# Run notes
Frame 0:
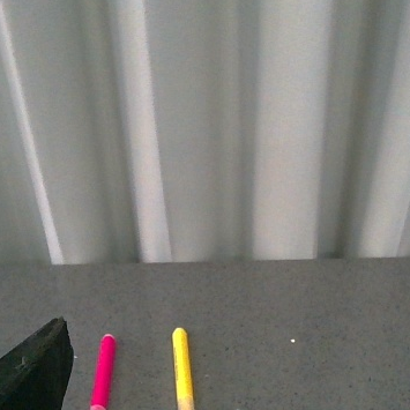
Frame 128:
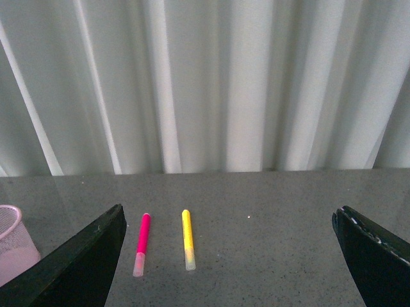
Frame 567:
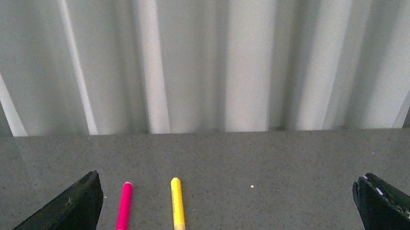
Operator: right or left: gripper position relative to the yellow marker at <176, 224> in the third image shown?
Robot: right
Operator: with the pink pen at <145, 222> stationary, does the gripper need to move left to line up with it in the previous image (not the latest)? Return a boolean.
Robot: true
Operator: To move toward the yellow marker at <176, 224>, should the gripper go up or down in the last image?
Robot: down
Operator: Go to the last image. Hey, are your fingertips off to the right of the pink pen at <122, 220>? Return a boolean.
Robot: true
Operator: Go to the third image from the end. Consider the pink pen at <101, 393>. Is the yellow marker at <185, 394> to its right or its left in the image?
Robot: right
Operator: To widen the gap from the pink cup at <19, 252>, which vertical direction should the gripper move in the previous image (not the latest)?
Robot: up
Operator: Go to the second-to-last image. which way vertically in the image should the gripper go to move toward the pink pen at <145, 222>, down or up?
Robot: down
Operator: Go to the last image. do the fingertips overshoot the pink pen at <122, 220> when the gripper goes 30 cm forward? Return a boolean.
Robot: true
